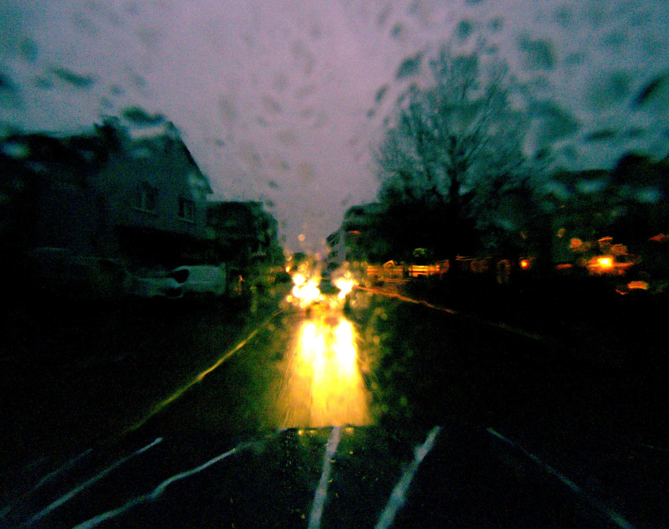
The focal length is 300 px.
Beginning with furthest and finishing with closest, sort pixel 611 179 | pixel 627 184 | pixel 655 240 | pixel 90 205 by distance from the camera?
pixel 611 179
pixel 627 184
pixel 655 240
pixel 90 205

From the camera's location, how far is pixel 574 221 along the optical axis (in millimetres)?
32438

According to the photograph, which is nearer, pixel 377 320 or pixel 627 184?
pixel 377 320

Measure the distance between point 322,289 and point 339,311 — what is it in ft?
3.81

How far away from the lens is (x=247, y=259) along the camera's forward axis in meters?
27.7

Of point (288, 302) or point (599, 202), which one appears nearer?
point (288, 302)

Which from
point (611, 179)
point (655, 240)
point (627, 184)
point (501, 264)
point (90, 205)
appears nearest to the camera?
point (90, 205)

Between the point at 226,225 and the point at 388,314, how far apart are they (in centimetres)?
2309

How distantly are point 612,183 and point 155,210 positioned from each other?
136 ft

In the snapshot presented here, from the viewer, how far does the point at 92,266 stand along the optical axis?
32.1 ft

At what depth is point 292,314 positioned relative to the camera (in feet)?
40.2

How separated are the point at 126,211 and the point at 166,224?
2358 millimetres

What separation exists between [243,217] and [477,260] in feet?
72.8

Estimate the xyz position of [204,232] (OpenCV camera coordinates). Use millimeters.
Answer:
(-8013, -1951, 18496)

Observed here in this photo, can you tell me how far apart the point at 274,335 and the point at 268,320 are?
7.91ft

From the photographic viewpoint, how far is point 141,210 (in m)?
14.0

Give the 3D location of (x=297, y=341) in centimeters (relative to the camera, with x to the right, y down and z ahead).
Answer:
(-94, 195, 748)

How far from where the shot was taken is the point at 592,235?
103 feet

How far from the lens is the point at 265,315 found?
38.5 ft

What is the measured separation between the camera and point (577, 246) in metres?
31.7

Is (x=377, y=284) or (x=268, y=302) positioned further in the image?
(x=377, y=284)

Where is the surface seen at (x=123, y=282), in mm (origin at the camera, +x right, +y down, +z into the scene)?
(-6715, 593, 9530)

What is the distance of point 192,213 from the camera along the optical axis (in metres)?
17.7
